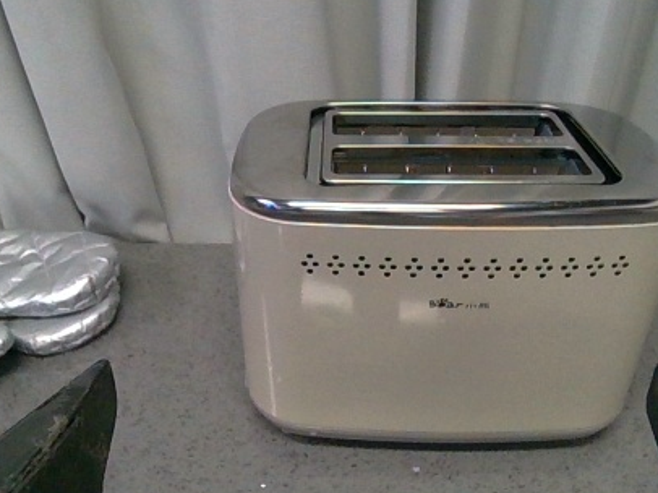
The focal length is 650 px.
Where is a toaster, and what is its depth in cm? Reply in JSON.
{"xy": [454, 265], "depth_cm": 32.9}
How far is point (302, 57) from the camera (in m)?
0.522
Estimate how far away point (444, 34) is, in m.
0.534
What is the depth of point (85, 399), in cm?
8.7
